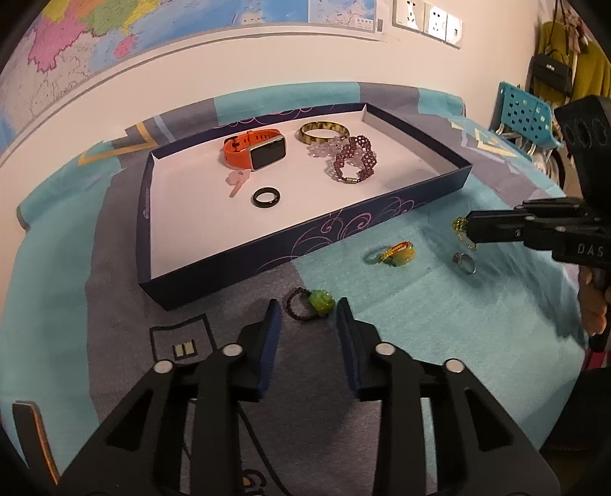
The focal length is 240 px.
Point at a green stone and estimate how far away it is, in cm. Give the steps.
Location: (321, 300)
Edges: (314, 290), (330, 312)
Size in pixels = sqrt((330 - 314)^2 + (312 - 290)^2) = 27 px
True size: about 1.5 cm
Distance = focal length * true size / size in pixels = 240 * 1.5 / 27 = 13.3 cm
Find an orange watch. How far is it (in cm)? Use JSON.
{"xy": [257, 148], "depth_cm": 19.9}
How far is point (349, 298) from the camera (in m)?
0.135
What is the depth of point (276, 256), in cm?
13.9
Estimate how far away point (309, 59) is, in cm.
29.5
